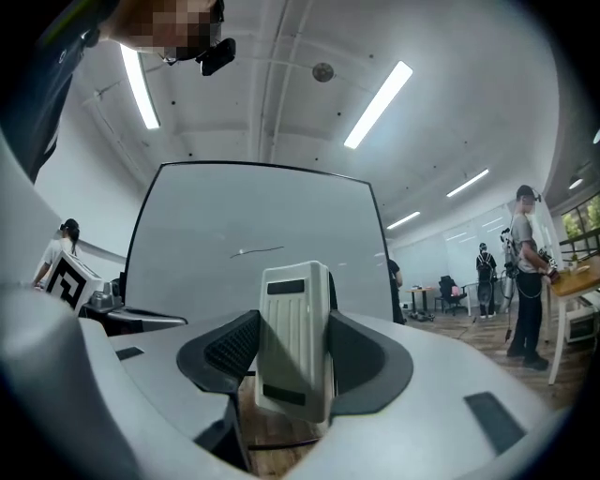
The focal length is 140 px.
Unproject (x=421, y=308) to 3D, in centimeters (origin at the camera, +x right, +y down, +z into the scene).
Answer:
(386.1, 222.1, 342.2)

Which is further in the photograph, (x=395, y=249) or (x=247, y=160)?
(x=395, y=249)

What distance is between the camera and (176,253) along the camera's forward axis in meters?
0.42

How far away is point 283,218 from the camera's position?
565 mm

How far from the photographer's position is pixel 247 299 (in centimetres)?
44.8

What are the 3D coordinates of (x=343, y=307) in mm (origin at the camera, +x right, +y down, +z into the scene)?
(171, 269, 510)

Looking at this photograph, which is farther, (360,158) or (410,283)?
(410,283)

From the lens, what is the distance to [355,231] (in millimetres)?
630

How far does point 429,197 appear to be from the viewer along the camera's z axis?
3.36 metres

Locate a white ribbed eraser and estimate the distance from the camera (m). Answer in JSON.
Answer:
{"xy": [294, 338], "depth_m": 0.088}

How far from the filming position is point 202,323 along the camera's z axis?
2.65 inches

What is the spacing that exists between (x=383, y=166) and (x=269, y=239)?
11.282 ft

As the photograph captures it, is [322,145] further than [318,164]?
No

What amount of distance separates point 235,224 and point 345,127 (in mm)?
2562

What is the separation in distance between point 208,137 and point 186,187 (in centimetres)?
216.8

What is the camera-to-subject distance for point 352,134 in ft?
4.67

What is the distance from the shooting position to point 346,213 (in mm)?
649

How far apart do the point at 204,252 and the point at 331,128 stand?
2626 mm
